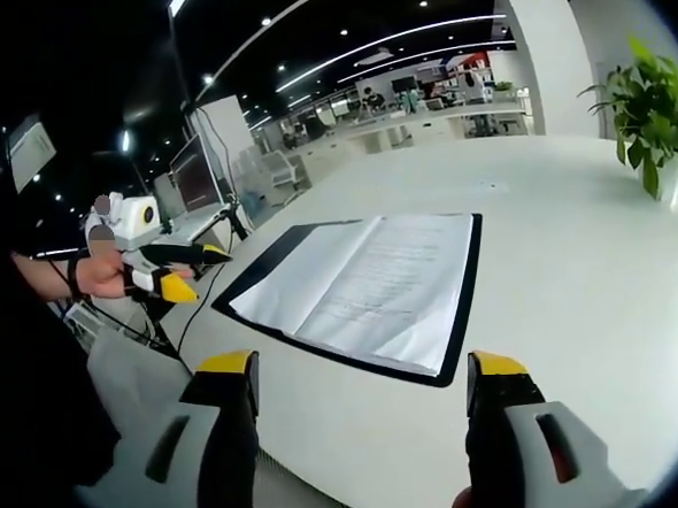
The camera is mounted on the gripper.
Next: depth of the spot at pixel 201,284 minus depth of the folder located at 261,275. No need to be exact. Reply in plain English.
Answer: It's 94 mm farther away.
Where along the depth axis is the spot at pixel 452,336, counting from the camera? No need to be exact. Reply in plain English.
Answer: That's 218 mm.
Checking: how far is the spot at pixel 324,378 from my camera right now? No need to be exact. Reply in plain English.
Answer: Roughly 239 mm.
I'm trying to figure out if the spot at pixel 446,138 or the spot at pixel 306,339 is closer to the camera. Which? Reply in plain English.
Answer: The spot at pixel 306,339 sits closer.
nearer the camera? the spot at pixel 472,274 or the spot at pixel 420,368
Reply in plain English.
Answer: The spot at pixel 420,368.
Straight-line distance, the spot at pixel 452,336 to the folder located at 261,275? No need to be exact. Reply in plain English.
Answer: About 398 mm, straight-line.
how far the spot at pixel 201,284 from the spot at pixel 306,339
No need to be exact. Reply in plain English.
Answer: Approximately 458 mm.
